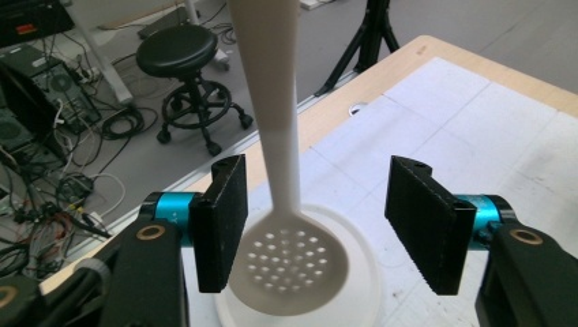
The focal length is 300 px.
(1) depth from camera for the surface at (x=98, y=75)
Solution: About 1.76 meters.
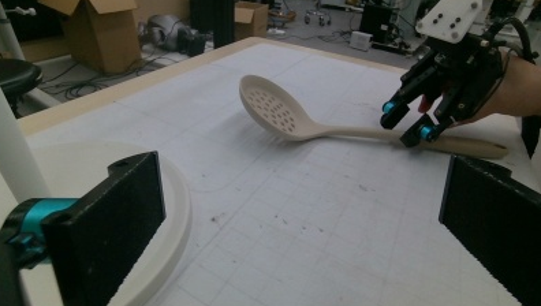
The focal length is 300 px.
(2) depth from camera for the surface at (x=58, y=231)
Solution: About 0.05 meters.
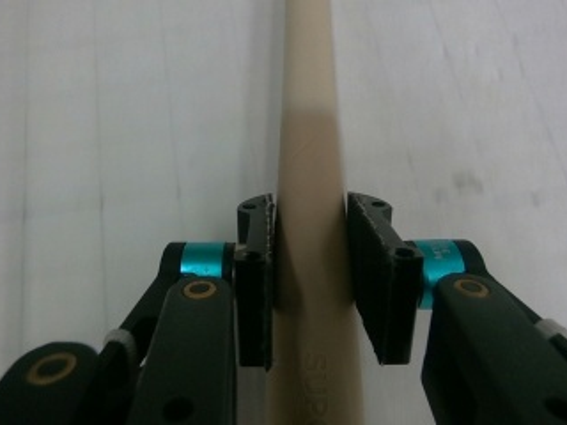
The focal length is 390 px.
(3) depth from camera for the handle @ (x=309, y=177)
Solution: About 0.09 meters.
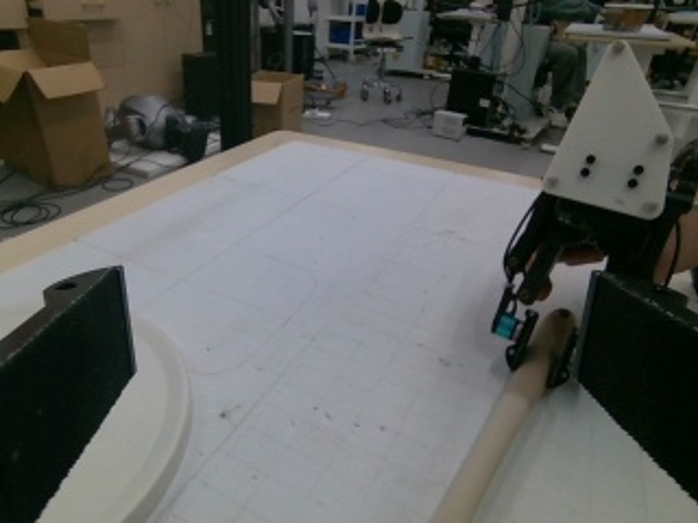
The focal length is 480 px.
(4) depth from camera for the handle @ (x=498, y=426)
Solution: About 0.28 meters.
